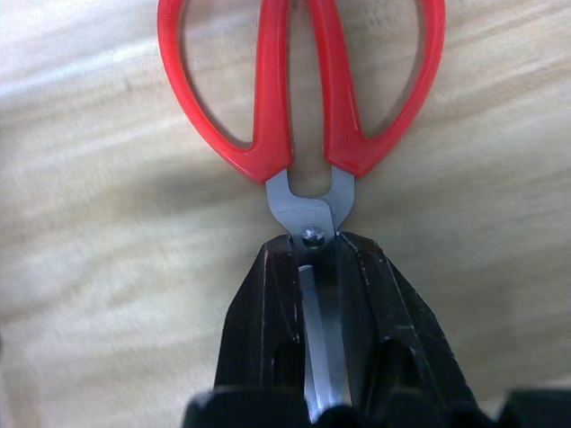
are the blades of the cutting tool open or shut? shut
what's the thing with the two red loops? a pair of scissors
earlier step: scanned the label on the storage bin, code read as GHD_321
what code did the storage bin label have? the bin label's code was GHD_321.
Estimate how far the red-handled scissors at (272, 98) lies from pixel (555, 41) in the physical scene. I need it in inches. Return JSON. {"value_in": 3.5}
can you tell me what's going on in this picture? a black gripper is at the blade end of a pair of red-handled scissors over a light wood-grain surface.
